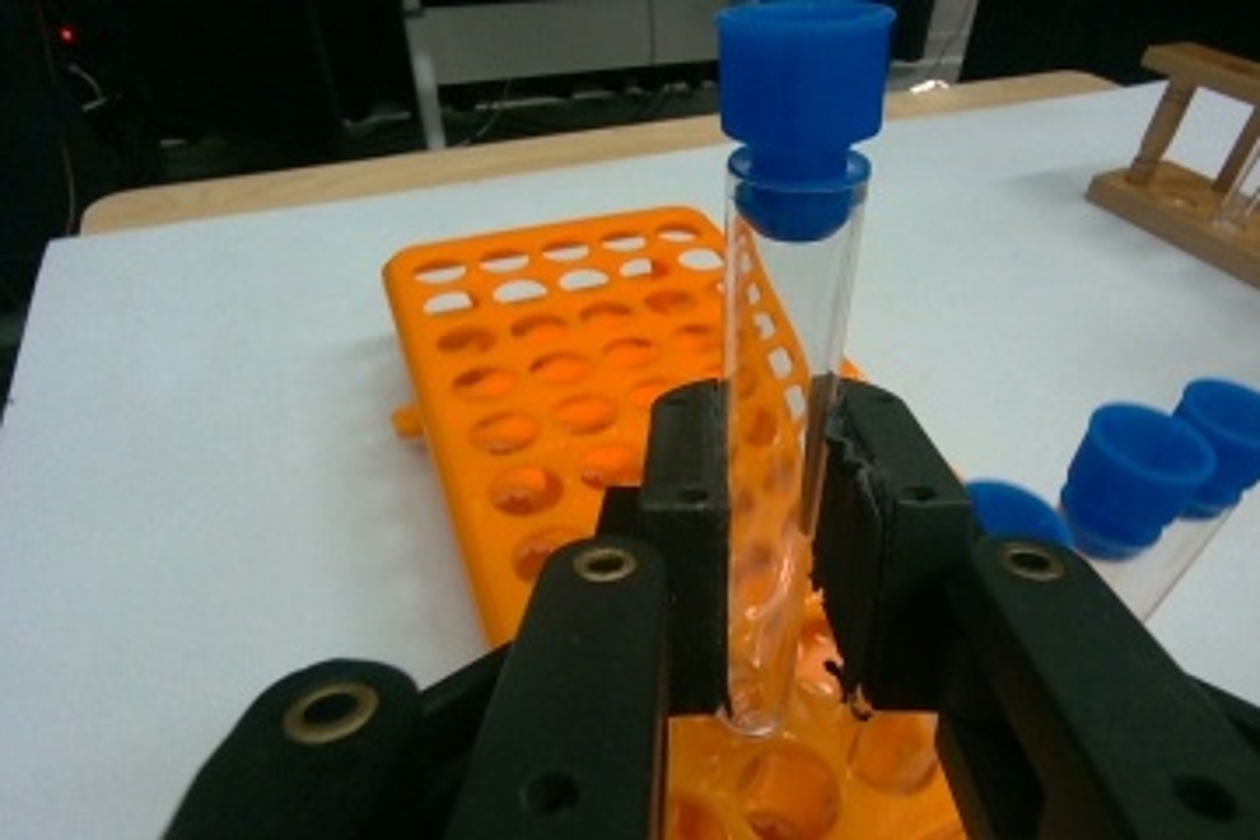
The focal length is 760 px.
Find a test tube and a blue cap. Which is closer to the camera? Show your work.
Test tube: at (806, 50), depth ≈ 5.8 cm
Blue cap: at (1247, 428), depth ≈ 11.3 cm
Compare the depths: 5.8 < 11.3
Closer to the camera: test tube
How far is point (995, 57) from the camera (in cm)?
150.0
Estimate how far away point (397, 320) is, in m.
0.241
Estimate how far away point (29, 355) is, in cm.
29.1
